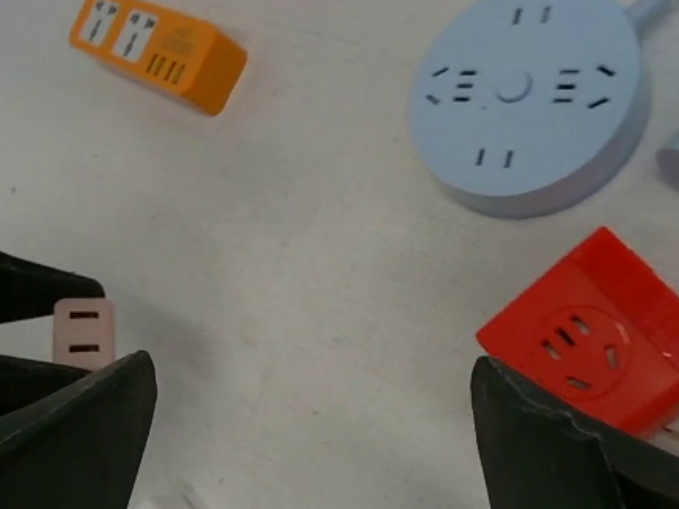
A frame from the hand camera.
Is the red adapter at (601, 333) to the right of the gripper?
yes

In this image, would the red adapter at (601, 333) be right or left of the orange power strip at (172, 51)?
right

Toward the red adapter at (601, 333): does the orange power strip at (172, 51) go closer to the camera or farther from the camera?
closer

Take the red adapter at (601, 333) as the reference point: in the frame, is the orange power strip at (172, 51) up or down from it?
up

